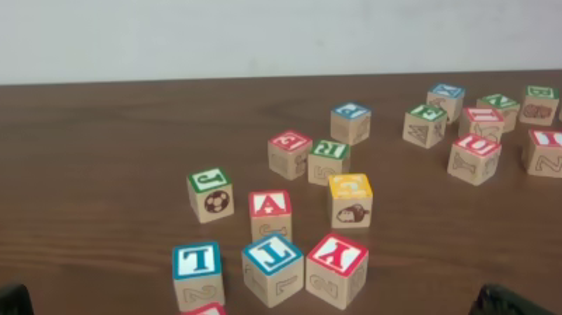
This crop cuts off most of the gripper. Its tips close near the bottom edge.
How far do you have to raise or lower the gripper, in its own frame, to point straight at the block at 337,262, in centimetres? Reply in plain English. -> The up/down move of the end effector in its own frame that lines it up with the block at 337,262 is 11.5 cm down.
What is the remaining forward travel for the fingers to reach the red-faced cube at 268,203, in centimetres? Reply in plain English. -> The fingertips would draw even with the red-faced cube at 268,203 after a forward move of 21.5 cm.
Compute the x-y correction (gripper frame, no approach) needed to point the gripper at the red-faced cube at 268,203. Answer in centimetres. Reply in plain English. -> The alignment correction needed for the red-faced cube at 268,203 in gripper coordinates is 1.5 cm right and 11.2 cm down.
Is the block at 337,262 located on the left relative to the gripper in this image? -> no
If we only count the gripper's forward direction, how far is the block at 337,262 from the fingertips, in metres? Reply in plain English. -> Along where the gripper points, the separation between its tips and the block at 337,262 is 0.153 m.
